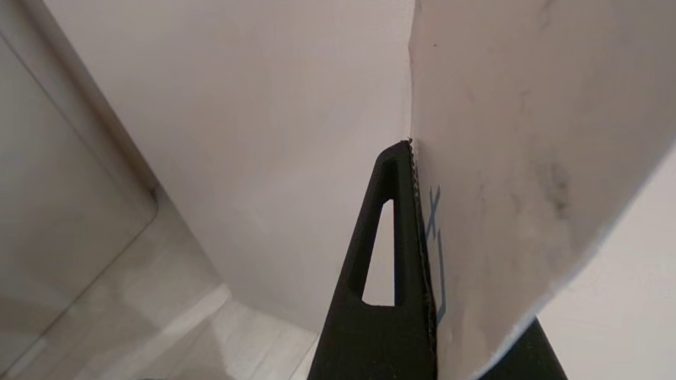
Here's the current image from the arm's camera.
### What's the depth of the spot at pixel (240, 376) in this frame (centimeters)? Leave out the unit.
91

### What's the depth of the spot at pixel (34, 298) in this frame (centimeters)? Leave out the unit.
94

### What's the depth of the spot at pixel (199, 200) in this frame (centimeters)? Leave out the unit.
62

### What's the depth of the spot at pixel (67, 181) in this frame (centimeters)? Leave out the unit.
90

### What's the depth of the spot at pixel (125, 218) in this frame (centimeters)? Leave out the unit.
105

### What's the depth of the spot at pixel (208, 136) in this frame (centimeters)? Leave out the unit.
47

